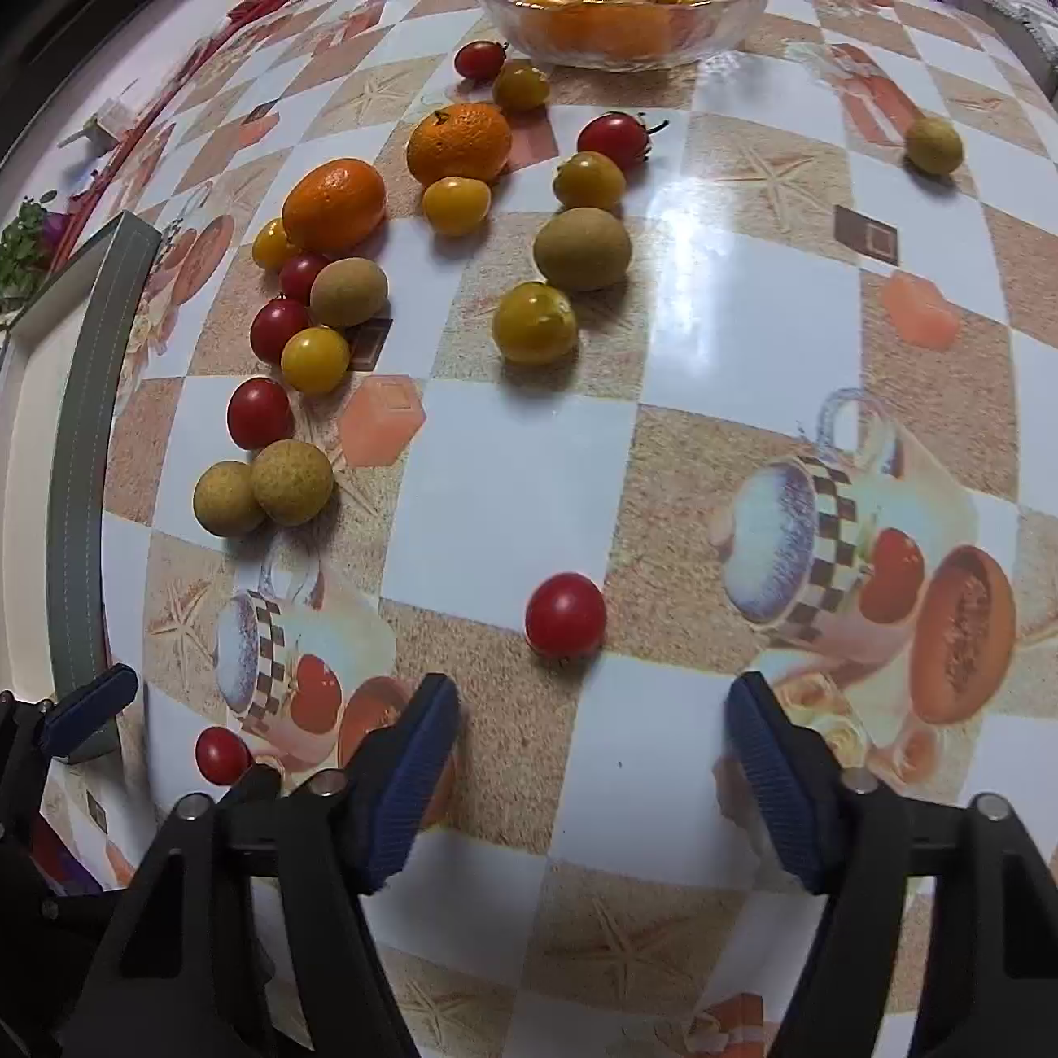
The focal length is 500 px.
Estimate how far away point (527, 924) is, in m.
0.13
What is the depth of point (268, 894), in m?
0.14
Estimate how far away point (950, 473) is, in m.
0.12
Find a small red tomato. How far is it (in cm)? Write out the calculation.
Pixel: (565, 622)
Edge pixels: (565, 573), (565, 657)
Size in the image = 657 - 573 = 84 px
Real size: about 2.0 cm
Depth = focal length * real size / size in the image = 500 * 2.0 / 84 = 11.9 cm
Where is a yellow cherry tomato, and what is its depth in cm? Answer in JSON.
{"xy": [456, 203], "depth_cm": 12.3}
